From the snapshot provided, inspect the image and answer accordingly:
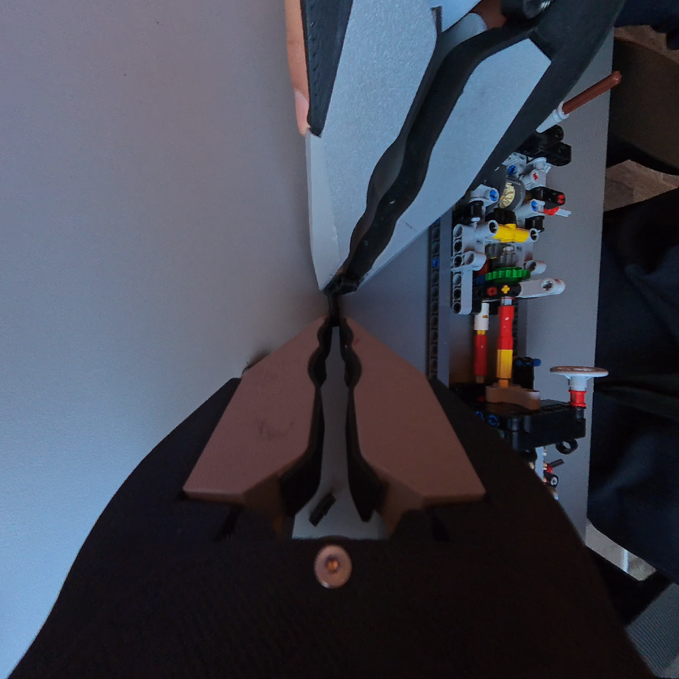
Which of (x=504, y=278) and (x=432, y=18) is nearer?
(x=432, y=18)

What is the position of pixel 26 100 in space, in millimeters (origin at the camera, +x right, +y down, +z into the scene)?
(-107, -82, 108)

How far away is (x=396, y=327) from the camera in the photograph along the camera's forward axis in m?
0.172

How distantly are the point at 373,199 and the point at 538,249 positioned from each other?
141 millimetres

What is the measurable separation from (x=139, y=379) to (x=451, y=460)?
0.387 feet

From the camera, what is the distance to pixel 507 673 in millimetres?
39

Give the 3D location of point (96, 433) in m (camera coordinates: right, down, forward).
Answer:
(-0.093, 0.036, 0.117)

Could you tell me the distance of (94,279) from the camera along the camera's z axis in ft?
0.382

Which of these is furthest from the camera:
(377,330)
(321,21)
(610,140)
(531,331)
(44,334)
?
(610,140)

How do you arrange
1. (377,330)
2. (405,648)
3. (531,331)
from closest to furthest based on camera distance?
1. (405,648)
2. (377,330)
3. (531,331)

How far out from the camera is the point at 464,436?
76mm

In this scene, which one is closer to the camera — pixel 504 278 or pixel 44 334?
pixel 44 334

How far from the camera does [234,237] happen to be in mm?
137

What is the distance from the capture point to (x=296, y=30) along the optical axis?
96 millimetres

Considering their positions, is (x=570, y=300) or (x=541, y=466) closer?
(x=541, y=466)

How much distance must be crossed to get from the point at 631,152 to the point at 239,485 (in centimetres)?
45.5

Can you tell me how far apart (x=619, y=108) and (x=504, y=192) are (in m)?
0.226

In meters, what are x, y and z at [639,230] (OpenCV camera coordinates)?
(0.250, -0.091, 0.266)

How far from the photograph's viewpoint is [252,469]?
0.068 metres

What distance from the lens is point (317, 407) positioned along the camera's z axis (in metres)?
0.087

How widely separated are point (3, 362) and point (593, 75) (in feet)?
1.269

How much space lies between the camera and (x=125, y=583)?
0.049 meters

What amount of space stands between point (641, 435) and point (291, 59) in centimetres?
32.3
